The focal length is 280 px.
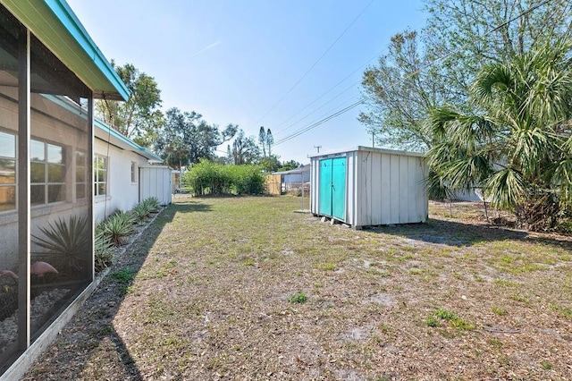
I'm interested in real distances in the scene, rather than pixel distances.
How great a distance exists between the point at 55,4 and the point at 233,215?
883 cm

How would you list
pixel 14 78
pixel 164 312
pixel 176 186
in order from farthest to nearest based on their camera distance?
pixel 176 186
pixel 164 312
pixel 14 78

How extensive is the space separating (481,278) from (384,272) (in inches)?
48.6

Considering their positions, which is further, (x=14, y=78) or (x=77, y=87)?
(x=77, y=87)

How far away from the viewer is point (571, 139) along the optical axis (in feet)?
17.0

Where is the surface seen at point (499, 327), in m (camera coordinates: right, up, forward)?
(1.92, -1.24, 2.57)

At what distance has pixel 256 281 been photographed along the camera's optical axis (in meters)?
3.79

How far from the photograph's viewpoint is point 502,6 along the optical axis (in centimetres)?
993

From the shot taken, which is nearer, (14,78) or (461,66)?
(14,78)

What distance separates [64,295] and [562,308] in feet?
16.6

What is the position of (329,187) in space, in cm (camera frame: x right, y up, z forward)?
(137, 10, 902)

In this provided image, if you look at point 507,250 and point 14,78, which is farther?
point 507,250

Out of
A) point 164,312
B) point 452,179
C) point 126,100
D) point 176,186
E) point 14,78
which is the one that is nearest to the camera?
point 14,78

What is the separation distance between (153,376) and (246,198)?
17779 millimetres

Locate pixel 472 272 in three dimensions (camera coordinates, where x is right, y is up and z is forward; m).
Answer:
(2.70, -1.18, 4.12)

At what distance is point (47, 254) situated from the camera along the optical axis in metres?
2.63

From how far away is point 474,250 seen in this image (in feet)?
17.6

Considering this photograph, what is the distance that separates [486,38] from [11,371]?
551 inches

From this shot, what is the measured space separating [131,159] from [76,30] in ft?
31.8

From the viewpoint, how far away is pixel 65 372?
194 cm

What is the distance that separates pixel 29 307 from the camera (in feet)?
6.59

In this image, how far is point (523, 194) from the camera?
5703mm

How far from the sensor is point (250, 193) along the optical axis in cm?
2388
